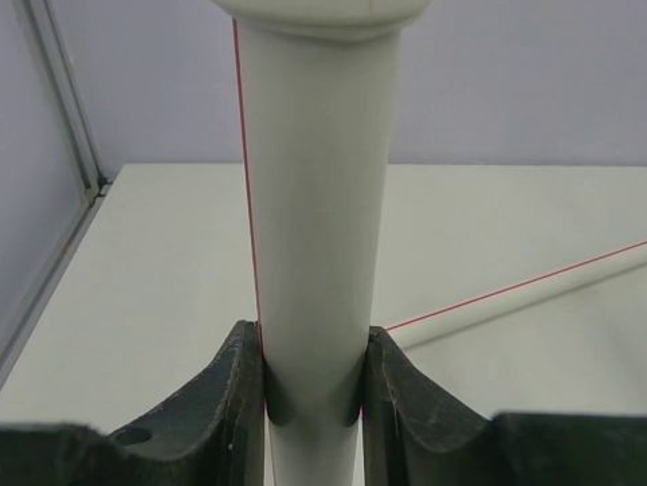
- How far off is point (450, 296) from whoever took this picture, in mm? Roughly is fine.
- I'd say 515 millimeters.
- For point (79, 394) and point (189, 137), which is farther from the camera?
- Point (189, 137) sits farther back.
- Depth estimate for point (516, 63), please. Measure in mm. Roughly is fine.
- I'd estimate 636 millimeters.
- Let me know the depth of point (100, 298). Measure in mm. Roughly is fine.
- I'd estimate 512 millimeters.
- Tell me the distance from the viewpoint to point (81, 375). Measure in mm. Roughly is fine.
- 439 millimeters or so.
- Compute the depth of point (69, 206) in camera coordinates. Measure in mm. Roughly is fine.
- Roughly 672 millimeters.
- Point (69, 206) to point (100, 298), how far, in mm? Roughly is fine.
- approx 216 millimeters
